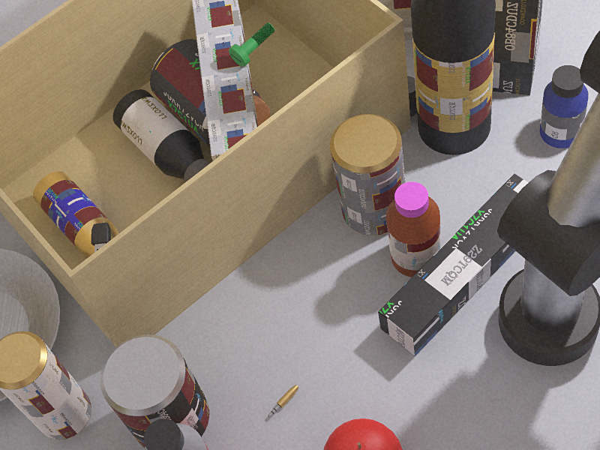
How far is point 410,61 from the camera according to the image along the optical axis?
1.172 metres

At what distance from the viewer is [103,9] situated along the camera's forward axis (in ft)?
3.554

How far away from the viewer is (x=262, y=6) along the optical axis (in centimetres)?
122.8

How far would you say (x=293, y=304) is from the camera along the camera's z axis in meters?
1.039

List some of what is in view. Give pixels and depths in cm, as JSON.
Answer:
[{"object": "bolt", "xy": [250, 45], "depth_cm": 103.8}, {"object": "can", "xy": [367, 170], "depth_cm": 96.4}]

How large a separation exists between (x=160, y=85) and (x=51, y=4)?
253mm

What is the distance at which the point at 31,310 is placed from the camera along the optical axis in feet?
3.499

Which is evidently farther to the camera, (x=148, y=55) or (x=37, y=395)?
(x=148, y=55)

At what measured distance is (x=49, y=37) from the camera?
3.474ft

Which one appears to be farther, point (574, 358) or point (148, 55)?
point (148, 55)

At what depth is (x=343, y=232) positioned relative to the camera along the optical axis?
3.519ft

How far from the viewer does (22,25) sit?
4.185 feet

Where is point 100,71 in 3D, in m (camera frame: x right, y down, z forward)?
(-0.212, -0.164, 1.139)

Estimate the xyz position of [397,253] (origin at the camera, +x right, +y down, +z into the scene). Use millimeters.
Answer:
(92, 27, 1009)

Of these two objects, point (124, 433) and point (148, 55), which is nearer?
point (124, 433)

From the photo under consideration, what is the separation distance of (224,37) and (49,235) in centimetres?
27.6

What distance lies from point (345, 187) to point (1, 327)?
372 mm

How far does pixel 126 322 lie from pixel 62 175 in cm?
20.1
